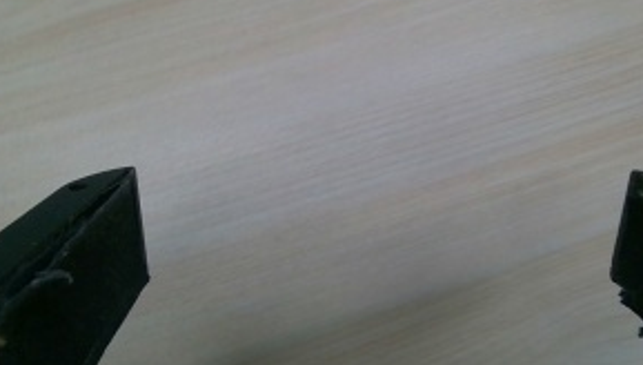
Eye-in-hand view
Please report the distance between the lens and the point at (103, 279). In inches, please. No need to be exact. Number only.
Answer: 3
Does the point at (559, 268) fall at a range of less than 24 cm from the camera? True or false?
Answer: true
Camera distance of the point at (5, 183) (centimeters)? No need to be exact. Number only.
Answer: 15
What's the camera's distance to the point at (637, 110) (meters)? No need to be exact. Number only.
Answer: 0.15
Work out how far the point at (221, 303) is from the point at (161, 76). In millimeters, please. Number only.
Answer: 73
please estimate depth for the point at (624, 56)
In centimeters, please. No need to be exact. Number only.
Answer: 15
